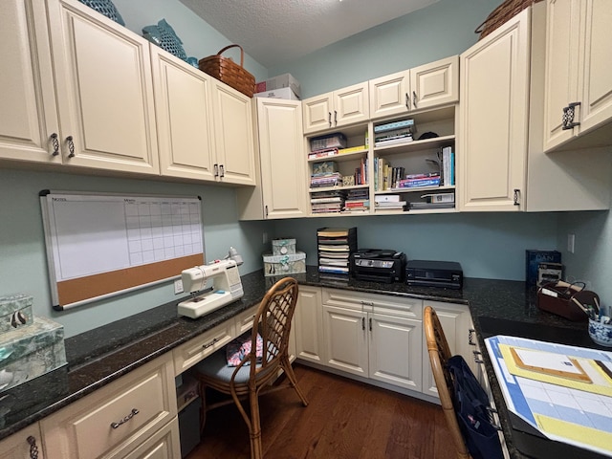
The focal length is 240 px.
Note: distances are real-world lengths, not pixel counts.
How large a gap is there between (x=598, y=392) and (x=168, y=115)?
2.15 meters

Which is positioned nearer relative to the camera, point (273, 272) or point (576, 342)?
point (576, 342)

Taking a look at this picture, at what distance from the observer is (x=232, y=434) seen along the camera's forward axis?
1.59m

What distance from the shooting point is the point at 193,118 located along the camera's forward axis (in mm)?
1568

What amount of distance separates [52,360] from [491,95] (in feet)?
8.25

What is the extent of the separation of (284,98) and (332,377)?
96.3 inches

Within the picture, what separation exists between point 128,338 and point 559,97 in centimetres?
230

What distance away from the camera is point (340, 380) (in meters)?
2.05

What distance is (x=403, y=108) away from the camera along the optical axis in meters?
1.80

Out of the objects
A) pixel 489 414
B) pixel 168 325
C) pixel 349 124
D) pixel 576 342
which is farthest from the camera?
pixel 349 124

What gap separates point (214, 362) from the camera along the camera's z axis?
59.2 inches

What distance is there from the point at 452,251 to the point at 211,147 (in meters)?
2.02

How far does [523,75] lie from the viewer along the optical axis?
1304 millimetres

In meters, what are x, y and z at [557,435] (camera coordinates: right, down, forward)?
(0.63, 0.52, 0.61)

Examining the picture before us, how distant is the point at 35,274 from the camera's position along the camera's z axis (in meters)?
1.13

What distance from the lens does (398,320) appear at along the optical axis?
1.75 m

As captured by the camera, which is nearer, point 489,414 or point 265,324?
point 489,414

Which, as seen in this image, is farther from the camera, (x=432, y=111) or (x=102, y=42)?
(x=432, y=111)

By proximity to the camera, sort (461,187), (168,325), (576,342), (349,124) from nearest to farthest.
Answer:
(576,342) → (168,325) → (461,187) → (349,124)

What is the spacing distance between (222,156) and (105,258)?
960 millimetres

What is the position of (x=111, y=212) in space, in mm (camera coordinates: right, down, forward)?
(-1107, -95, 1394)

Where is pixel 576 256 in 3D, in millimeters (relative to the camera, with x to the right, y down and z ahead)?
(1569, 158, 1423)

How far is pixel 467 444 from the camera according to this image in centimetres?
87
